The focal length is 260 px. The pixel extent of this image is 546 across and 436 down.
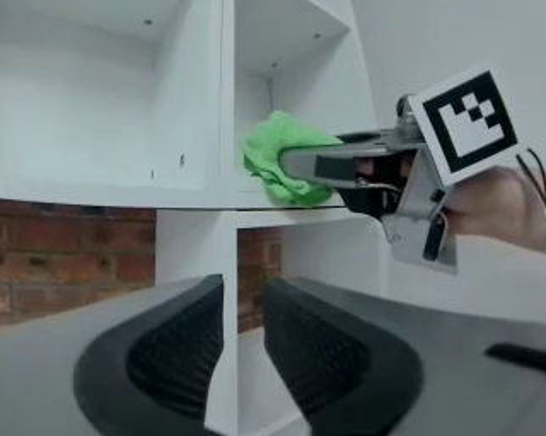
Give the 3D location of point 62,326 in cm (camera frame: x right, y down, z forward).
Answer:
(-5.9, 3.6, 6.2)

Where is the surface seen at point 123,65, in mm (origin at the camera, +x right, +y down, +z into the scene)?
(-267, -262, 356)

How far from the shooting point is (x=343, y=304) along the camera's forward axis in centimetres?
9.1

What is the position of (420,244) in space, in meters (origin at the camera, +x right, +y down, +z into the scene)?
(0.123, 0.026, 0.210)

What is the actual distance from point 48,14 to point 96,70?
0.141 meters

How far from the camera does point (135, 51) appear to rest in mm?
364

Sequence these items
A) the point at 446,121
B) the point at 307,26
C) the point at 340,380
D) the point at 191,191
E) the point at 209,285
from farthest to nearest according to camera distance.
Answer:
1. the point at 307,26
2. the point at 191,191
3. the point at 446,121
4. the point at 209,285
5. the point at 340,380

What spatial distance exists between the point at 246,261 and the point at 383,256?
0.308 metres

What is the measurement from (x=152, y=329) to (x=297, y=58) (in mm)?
565

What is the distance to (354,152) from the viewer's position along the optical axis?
0.197 m

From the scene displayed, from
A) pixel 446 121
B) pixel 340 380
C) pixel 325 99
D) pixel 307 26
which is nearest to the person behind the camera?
pixel 340 380

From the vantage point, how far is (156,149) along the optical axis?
34.9cm

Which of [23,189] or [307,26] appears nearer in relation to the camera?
[23,189]

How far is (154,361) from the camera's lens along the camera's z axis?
71mm

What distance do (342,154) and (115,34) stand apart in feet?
1.504

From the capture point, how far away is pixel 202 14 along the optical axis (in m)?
0.229

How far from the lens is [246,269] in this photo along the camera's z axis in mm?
613

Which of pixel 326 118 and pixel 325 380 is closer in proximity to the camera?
pixel 325 380

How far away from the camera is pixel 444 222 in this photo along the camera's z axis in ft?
0.661

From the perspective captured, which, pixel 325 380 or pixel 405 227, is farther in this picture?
pixel 405 227

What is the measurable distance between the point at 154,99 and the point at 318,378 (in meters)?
0.442

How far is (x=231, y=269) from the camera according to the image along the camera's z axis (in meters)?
0.236

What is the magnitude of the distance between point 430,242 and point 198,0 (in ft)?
1.214
